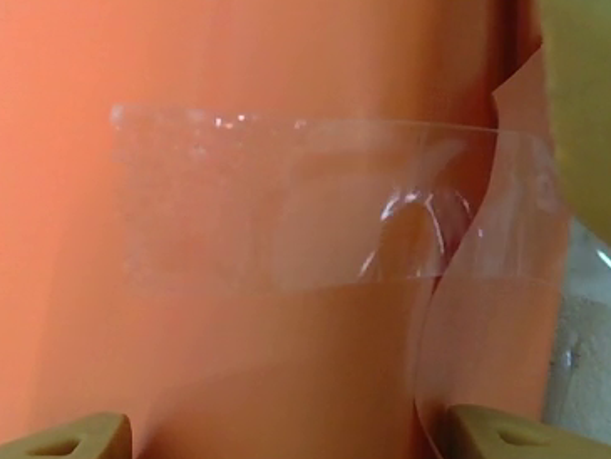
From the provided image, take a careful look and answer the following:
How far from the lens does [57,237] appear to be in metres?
0.11

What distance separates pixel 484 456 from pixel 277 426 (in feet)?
0.08

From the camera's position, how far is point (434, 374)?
0.08 metres

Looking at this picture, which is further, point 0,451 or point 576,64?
point 0,451

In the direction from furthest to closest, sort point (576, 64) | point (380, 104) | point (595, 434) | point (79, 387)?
point (595, 434) → point (79, 387) → point (380, 104) → point (576, 64)

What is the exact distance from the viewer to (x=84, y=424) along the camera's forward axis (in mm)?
87

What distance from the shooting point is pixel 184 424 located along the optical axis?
8.5 centimetres

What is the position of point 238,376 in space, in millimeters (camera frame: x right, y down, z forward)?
(-8, 18, 80)

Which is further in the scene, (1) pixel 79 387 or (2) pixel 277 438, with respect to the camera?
(1) pixel 79 387

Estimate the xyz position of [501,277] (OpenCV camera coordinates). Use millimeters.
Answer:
(28, 7, 97)

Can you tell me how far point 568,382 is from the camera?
0.428 ft

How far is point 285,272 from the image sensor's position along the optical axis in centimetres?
7.9

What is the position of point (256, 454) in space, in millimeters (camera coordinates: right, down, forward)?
(-6, 27, 78)

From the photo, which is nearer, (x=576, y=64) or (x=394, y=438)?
(x=576, y=64)

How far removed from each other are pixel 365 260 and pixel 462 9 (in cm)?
3.4

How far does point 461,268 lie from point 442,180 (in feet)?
0.04

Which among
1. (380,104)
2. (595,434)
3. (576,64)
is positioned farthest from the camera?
(595,434)

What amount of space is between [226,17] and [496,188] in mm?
43

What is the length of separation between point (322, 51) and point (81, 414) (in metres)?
0.07

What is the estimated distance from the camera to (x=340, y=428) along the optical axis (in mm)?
76

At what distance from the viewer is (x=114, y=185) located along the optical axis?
4.28 inches

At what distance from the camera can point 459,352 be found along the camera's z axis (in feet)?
0.29

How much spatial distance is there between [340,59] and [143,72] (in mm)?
46
